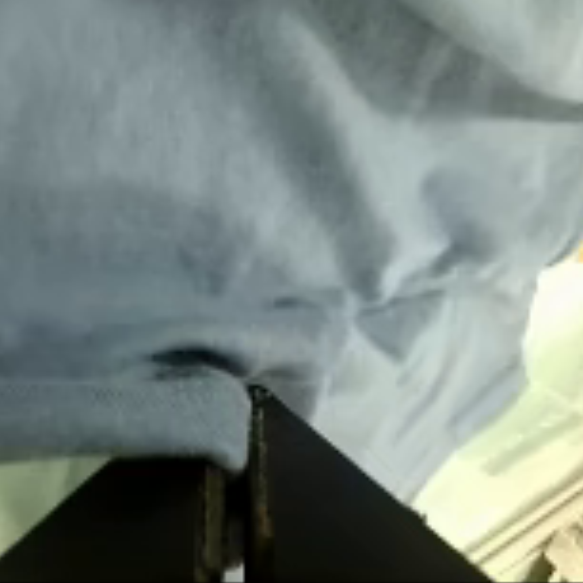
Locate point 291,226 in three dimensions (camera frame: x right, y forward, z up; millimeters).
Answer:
(0, 196, 14)

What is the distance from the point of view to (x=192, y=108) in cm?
16.3

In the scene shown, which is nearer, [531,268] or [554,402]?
[531,268]

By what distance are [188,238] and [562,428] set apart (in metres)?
0.335

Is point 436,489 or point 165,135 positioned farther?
point 436,489

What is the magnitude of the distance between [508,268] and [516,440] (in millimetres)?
162

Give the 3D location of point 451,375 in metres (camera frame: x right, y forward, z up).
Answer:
(0.051, 0.295, -0.027)

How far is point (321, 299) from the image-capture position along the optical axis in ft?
0.715

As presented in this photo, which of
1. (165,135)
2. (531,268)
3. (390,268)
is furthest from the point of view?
(531,268)

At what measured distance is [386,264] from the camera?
22.5cm

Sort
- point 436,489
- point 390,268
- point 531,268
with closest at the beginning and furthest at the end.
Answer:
point 390,268 → point 531,268 → point 436,489

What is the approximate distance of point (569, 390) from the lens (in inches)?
17.33

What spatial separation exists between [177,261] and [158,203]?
0.015 m

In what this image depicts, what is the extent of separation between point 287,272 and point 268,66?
0.165 feet

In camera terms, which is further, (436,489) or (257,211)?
(436,489)

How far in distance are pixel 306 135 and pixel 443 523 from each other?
267mm

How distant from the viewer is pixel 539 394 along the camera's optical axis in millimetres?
410

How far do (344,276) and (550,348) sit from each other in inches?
7.71

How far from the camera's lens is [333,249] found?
8.33 inches

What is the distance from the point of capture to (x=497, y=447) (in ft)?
1.333

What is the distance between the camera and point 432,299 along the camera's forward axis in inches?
10.34

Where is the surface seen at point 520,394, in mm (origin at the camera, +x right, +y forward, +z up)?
(87, 356, -39)

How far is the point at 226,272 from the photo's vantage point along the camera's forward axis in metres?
0.189
